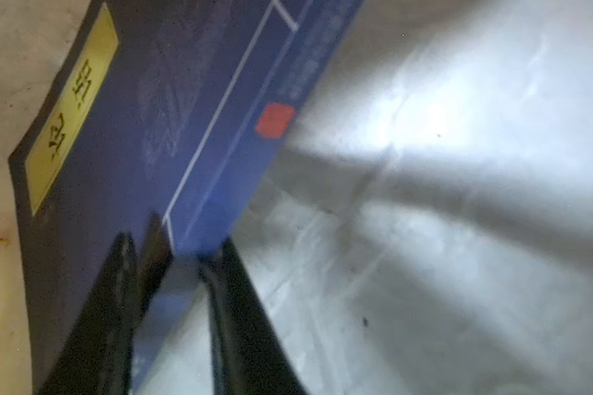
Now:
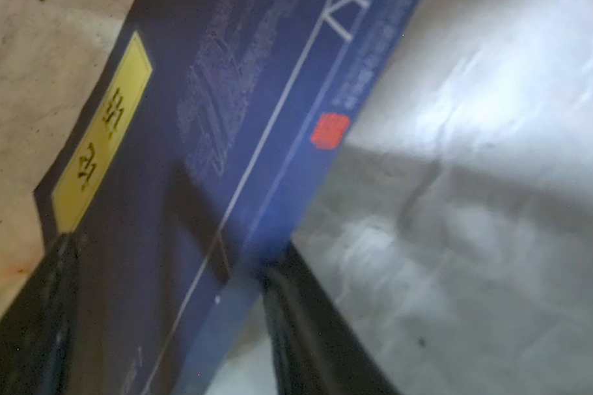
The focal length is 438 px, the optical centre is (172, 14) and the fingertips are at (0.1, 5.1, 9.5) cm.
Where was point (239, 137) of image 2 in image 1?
[191, 120]
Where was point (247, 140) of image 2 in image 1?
[198, 124]
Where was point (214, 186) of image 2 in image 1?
[166, 166]
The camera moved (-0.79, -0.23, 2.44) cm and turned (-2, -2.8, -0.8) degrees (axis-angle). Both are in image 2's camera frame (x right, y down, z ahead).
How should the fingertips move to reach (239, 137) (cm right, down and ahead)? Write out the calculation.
Same point in image 1: (191, 120)
Lens distortion: small
Corrected for the turn = (191, 120) rotated by (2, 2.8, 0.8) degrees = (211, 105)
Parallax in y = 105 - 137 = -32 px
Pixels from centre = 105 - 14 = 91 px
Depth = (focal length * move down - pixels from centre * move ahead) / parallax = (438 * (-0.23) - 91 * 2.44) / (-32) = (-100.74 - 222.04) / (-32) = -322.78 / (-32) = 10.1 cm
Right of the camera ~ 1.6 cm
Down from the camera ~ 2.6 cm
From the fingertips = (right, down, depth) - fingertips = (1.6, 2.6, 10.1) - (0.1, 5.1, 9.5) = (1.5, -2.5, 0.6) cm
Between the fingers? no
